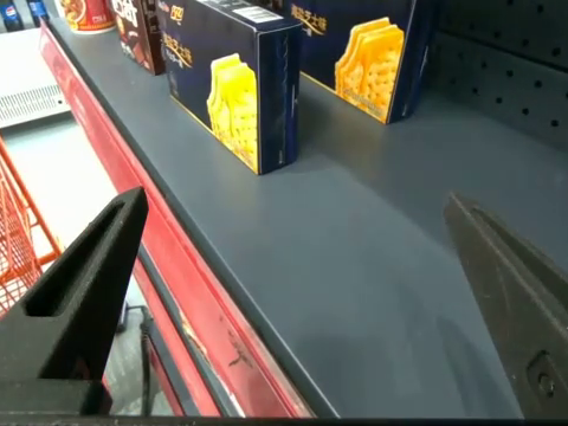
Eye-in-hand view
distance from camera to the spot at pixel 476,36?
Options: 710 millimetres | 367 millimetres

367 millimetres

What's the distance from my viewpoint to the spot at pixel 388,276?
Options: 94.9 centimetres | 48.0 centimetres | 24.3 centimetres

24.3 centimetres

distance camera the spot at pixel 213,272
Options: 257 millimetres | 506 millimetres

257 millimetres

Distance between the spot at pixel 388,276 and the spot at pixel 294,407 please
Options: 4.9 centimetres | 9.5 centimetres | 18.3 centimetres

9.5 centimetres

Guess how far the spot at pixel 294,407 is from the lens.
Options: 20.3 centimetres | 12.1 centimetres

20.3 centimetres

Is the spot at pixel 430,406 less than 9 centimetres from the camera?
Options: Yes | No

No

